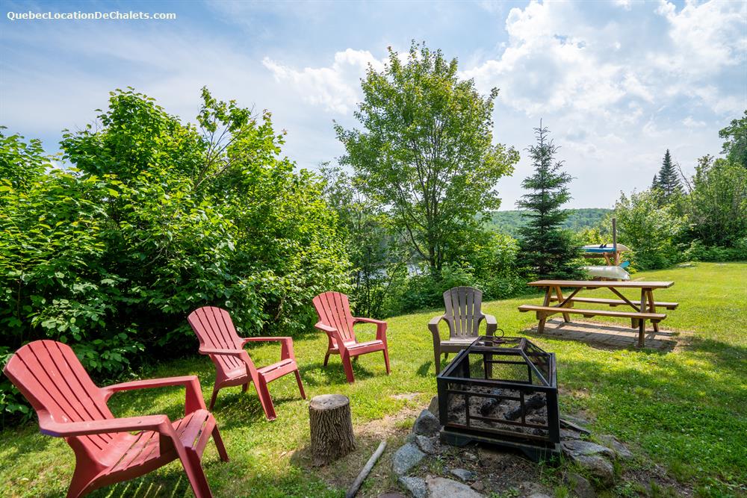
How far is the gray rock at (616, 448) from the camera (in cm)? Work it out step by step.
Edge pixels: (599, 434), (632, 459)
True size ≈ 26.9 cm
Apparent size = √((632 − 599)² + (459 − 434)²) = 41 px
Focal length ≈ 330 px
Depth = focal length × true size / apparent size = 330 × 26.9 / 41 = 216.5 cm
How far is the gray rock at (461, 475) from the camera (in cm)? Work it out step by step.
Edge pixels: (450, 470), (475, 478)
True size ≈ 15.1 cm
Apparent size = √((475 − 450)² + (478 − 470)²) = 26 px
Depth = focal length × true size / apparent size = 330 × 15.1 / 26 = 191.7 cm
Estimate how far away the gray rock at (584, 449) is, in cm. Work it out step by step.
Edge pixels: (561, 448), (612, 450)
True size ≈ 30.2 cm
Apparent size = √((612 − 561)² + (450 − 448)²) = 51 px
Depth = focal length × true size / apparent size = 330 × 30.2 / 51 = 195.4 cm
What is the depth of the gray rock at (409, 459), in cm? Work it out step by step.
Edge pixels: (393, 472), (418, 447)
True size ≈ 21.6 cm
Apparent size = √((418 − 393)² + (472 − 447)²) = 35 px
Depth = focal length × true size / apparent size = 330 × 21.6 / 35 = 203.7 cm
